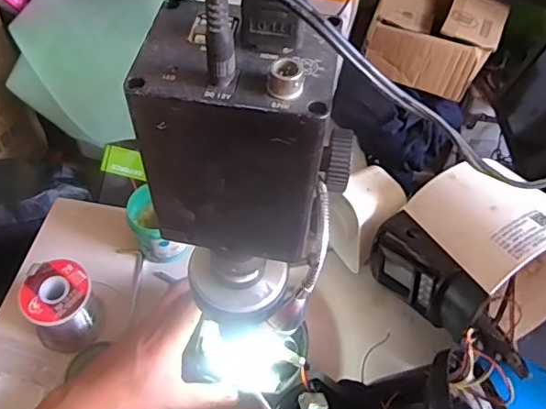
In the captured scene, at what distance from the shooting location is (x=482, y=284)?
409 mm

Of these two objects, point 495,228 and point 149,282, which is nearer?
point 495,228

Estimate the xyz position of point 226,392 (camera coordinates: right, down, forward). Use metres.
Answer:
(-0.041, 0.160, 0.440)

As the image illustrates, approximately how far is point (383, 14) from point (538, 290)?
1.951 ft

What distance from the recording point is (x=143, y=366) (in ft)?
1.32

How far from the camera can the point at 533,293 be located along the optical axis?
1.668ft

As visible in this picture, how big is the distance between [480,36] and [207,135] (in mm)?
859

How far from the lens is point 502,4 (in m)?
0.97

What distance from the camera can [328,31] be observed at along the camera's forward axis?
0.12 metres

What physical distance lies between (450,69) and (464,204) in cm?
54.5

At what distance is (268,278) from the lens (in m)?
0.29

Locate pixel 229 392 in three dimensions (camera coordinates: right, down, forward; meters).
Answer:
(-0.038, 0.159, 0.442)

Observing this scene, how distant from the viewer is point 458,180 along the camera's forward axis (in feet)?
1.48

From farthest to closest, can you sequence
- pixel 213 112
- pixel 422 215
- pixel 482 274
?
pixel 422 215 > pixel 482 274 > pixel 213 112

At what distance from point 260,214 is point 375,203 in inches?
11.88

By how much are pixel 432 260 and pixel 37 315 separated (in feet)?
1.11

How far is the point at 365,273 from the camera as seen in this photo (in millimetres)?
530

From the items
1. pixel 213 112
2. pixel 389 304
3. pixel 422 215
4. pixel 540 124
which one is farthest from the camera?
pixel 540 124

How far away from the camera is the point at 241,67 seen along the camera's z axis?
0.16 metres

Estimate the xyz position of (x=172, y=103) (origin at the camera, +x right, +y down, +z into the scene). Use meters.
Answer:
(-0.032, -0.032, 0.156)

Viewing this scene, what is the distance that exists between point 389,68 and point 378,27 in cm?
7.5

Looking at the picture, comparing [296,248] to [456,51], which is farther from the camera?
[456,51]

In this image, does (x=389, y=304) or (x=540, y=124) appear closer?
(x=389, y=304)
